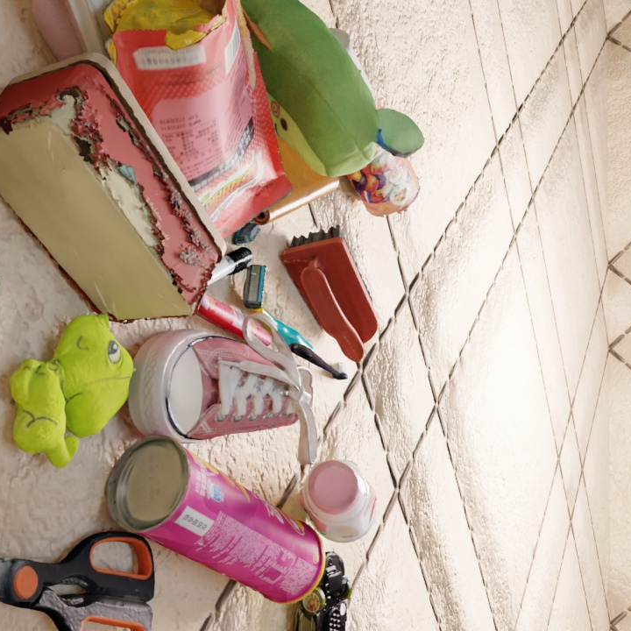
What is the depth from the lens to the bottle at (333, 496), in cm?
70.8
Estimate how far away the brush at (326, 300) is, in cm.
80.2
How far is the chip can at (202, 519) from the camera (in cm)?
61.9
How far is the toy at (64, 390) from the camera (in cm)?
51.9
